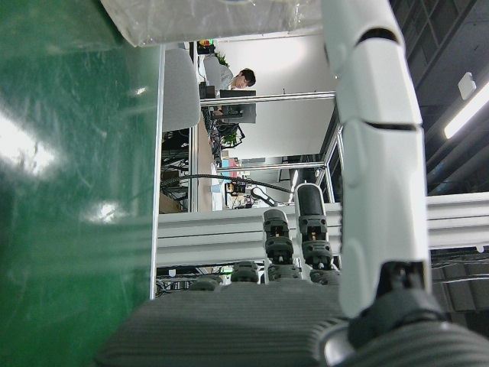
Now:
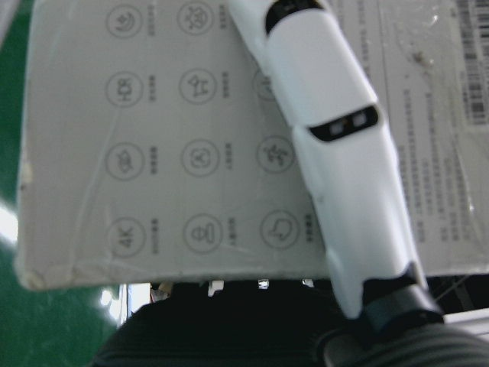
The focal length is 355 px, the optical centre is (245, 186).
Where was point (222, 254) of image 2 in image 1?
out of view
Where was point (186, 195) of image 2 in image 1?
out of view
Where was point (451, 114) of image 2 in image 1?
out of view
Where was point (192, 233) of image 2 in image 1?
out of view
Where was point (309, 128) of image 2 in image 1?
moved
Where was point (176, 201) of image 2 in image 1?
out of view
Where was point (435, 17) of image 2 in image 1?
out of view
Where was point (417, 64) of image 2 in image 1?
out of view
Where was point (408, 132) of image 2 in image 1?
out of view
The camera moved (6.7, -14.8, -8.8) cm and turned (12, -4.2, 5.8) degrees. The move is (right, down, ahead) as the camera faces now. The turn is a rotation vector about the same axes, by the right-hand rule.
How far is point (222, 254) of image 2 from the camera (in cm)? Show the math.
Match in image 1: out of view, so can't triangulate
Estimated depth ~ 10.6 cm
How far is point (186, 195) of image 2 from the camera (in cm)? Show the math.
Match in image 1: out of view, so can't triangulate
Estimated depth ~ 10.9 cm
